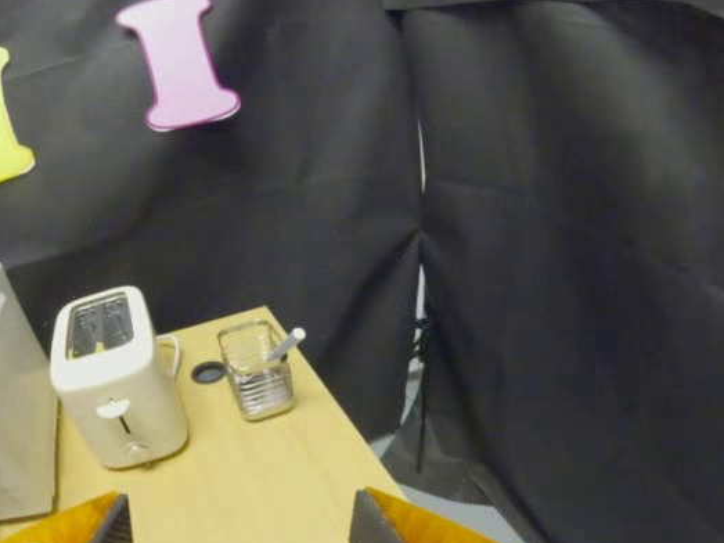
How far would I have to move to get from pixel (75, 45) to the toaster located at (119, 378) in a straight line in millimeters?
=> 669 mm
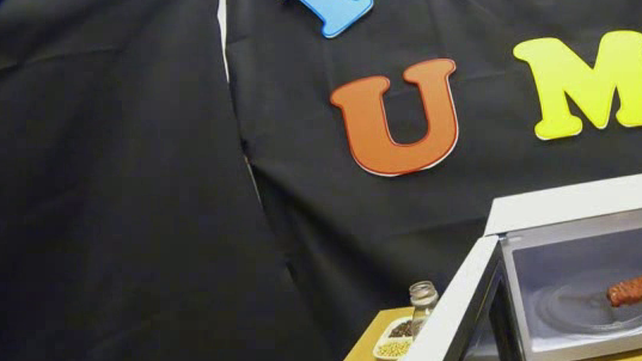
How far would I have to move to get from pixel (579, 171) to pixel (239, 170) in a straight line in millimeters?
=> 816 mm
